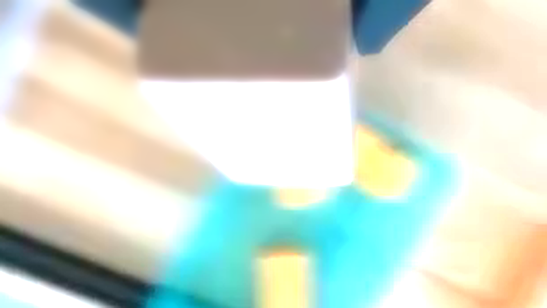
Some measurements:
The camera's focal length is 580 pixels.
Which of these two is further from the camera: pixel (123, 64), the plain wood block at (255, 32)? pixel (123, 64)
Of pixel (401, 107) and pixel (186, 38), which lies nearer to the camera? pixel (186, 38)
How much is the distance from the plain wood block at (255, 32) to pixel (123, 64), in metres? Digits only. 0.312
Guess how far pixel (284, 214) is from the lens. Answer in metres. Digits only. 0.422
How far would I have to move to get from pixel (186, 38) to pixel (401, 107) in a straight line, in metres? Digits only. 0.344
